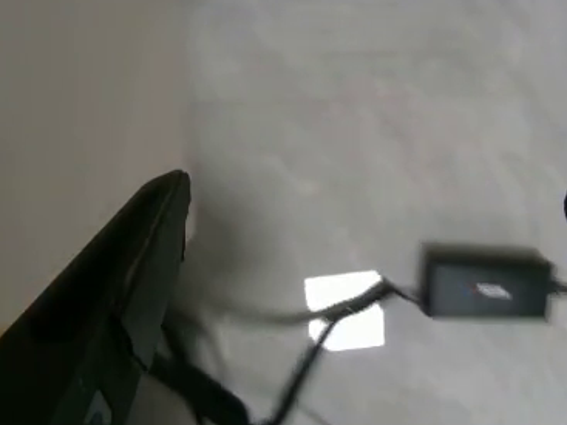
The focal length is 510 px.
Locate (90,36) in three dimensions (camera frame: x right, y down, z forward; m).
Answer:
(-0.252, -0.233, 0.704)

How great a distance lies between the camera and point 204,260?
0.788 meters

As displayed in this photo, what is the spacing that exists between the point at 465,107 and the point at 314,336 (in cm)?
44.6

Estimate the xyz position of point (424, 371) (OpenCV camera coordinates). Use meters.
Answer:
(0.245, 0.277, 0.862)

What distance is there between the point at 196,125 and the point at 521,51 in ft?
1.735

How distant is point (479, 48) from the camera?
2.553ft

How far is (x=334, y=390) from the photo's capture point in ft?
2.803

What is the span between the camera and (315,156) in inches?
30.73

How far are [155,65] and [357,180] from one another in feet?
1.101

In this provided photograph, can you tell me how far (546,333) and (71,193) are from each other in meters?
0.811

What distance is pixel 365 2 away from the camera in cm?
74.9

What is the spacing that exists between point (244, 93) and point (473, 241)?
17.55 inches

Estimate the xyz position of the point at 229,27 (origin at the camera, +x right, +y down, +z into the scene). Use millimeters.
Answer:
(-74, -262, 730)

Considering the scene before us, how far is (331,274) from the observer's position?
2.680 feet

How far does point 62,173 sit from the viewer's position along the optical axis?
0.730m

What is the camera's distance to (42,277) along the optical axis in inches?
29.78

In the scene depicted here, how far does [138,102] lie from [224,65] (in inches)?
5.09

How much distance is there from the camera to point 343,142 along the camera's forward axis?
0.781 m
